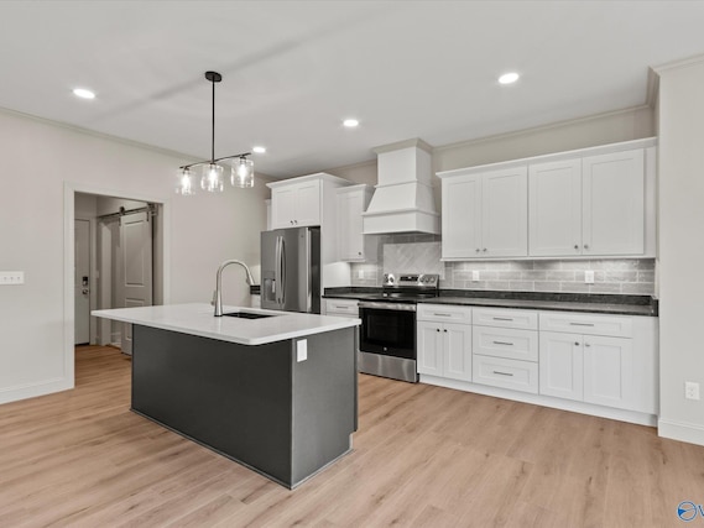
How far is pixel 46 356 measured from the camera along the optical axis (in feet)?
12.7

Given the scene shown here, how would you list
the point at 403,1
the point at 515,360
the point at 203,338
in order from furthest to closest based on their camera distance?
1. the point at 515,360
2. the point at 203,338
3. the point at 403,1

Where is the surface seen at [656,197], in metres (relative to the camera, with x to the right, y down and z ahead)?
(2.41, -0.53, 3.13)

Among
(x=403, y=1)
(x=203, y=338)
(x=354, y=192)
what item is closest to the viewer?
(x=403, y=1)

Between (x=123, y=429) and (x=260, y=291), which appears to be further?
(x=260, y=291)

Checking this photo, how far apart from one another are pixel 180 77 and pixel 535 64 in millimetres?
2610

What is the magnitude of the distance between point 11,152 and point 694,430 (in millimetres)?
5931

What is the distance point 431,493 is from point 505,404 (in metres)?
1.64

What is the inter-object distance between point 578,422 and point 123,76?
4358 mm

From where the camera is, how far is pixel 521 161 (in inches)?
149

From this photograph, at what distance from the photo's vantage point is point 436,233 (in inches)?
184

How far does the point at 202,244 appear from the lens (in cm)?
529

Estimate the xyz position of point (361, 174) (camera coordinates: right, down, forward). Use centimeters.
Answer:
(14, -122, 549)

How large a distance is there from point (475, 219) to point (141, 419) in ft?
11.6

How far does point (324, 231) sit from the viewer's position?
5.03 metres

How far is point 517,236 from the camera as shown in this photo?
12.6ft

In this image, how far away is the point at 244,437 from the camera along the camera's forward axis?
2457mm

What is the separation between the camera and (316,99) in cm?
344

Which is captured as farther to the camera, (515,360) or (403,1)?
(515,360)

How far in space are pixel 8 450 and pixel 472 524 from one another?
294cm

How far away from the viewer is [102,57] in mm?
2735

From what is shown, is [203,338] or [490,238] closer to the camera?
[203,338]

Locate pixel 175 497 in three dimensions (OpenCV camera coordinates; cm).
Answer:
(-92, 122, 210)
